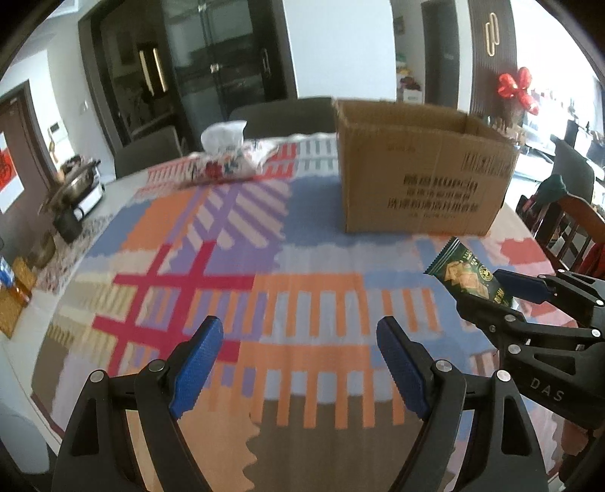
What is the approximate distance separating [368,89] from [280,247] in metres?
1.31

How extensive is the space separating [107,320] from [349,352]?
0.34m

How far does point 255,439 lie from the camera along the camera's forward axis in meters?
0.15

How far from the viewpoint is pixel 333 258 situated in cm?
28.2

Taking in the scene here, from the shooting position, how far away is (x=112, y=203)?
559 millimetres

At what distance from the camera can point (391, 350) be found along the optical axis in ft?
0.28

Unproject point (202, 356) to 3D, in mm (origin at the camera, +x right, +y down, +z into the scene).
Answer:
(-40, 41, 83)

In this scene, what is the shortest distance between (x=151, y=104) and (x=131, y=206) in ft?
9.90

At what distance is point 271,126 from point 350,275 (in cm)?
60.3

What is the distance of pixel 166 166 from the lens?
1.977 ft

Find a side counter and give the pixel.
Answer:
(77, 252)

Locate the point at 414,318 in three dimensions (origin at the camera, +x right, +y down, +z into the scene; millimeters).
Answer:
(118, 63, 212)

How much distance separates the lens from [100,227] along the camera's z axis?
46.3cm

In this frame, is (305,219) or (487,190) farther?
(305,219)

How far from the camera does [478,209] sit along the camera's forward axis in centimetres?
23.9

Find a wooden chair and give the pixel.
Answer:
(566, 234)

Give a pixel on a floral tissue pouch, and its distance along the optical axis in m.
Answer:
[230,159], 0.428 m

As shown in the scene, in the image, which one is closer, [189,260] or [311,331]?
[311,331]

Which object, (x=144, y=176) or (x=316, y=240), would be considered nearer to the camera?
(x=316, y=240)

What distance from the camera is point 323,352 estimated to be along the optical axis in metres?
0.20

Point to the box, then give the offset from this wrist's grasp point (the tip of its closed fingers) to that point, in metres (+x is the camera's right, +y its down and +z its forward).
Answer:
[419, 166], offset (0.130, -0.133, 0.083)
